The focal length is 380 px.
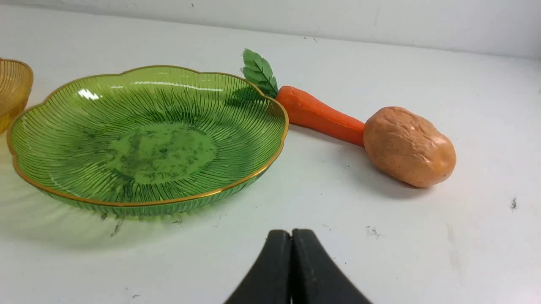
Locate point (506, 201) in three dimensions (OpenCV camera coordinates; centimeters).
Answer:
(22.6, 4.3, 38.2)

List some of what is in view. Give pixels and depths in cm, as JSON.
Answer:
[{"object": "green plate", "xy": [51, 139], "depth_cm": 36.7}]

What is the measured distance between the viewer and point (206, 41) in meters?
0.68

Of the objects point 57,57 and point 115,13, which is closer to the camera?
point 57,57

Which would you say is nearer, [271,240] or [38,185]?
[271,240]

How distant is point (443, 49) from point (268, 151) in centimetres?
54.2

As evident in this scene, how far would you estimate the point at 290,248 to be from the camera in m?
0.10

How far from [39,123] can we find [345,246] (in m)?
0.30

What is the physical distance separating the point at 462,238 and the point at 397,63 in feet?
1.35

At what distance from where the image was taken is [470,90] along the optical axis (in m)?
0.60

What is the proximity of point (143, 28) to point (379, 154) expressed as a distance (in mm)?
533

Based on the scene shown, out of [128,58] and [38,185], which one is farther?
[128,58]

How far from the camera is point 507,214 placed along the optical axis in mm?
365

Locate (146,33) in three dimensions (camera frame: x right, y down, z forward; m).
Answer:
(-0.235, -0.223, 0.684)

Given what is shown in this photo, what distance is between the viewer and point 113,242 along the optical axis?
300 mm

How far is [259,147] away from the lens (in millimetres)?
390

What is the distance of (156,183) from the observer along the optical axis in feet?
1.17

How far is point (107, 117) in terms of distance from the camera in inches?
16.72
